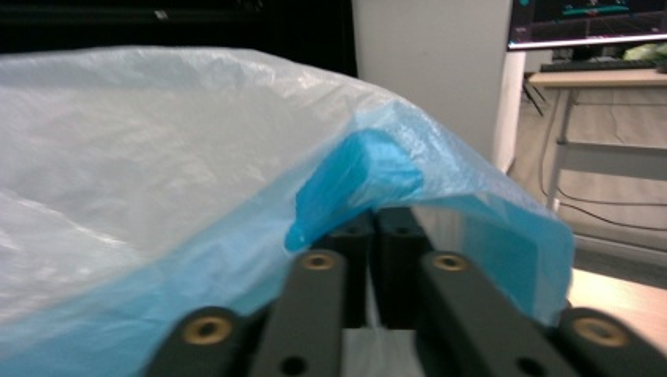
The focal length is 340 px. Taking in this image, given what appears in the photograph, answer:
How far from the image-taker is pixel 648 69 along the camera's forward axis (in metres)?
1.211

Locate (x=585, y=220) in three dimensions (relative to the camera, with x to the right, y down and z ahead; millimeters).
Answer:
(1249, 162, 1674)

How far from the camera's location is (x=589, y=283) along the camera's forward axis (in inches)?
16.89

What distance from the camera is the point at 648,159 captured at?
144.8cm

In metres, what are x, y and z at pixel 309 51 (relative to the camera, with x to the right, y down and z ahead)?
(-0.103, -0.597, 1.486)

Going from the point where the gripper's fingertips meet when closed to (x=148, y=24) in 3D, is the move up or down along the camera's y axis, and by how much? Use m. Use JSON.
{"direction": "up", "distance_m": 0.524}

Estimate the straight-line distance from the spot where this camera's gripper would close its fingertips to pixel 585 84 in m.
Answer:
1.425

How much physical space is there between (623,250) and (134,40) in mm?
2041

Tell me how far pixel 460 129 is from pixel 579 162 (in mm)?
557

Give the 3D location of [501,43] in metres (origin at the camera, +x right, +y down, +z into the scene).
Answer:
(0.752, -0.648, 1.519)

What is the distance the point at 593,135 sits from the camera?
8.904 ft

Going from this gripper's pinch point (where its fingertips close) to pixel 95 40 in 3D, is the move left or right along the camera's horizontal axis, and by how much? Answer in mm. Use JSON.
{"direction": "left", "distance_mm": 694}

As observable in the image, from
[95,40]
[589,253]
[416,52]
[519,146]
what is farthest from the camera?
[519,146]

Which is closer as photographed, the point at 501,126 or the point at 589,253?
the point at 589,253

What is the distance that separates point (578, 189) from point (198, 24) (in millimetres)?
2120

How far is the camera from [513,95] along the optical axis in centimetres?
190.6

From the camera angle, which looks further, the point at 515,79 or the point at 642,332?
the point at 515,79

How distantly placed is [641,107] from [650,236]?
265.3 cm

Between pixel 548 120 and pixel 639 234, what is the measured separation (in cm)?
210.1

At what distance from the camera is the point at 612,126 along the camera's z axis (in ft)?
9.406

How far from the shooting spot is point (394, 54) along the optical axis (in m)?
1.768

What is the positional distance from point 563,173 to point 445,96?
42.63 inches

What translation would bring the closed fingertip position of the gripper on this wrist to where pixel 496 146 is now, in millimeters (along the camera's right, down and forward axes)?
(834, -219, 1646)

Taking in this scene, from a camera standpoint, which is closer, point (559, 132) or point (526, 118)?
point (559, 132)

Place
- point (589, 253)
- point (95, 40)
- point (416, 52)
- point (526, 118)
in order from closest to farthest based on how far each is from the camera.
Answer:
point (95, 40), point (589, 253), point (416, 52), point (526, 118)

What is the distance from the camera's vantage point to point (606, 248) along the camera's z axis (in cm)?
147.7

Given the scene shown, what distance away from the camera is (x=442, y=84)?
169.4cm
